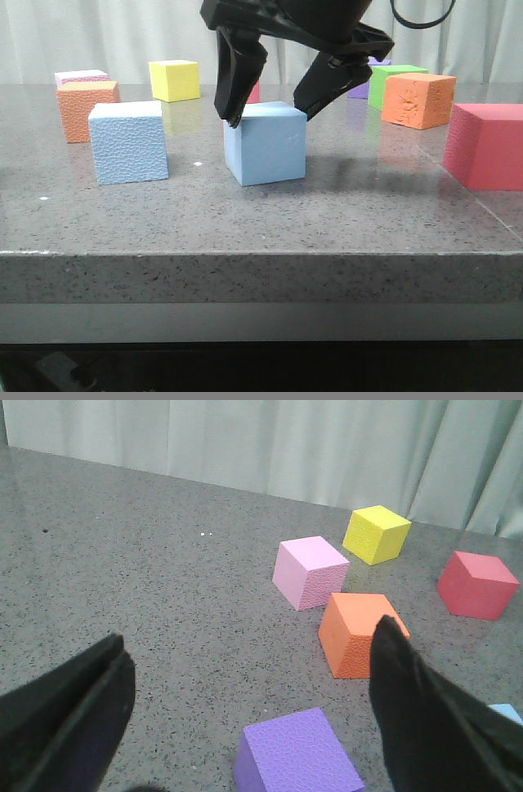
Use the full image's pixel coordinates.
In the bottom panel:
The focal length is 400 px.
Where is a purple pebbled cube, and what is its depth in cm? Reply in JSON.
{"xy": [299, 756], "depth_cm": 25.5}
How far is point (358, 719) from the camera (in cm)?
35.5
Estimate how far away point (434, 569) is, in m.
0.594
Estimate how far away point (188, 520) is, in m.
0.600
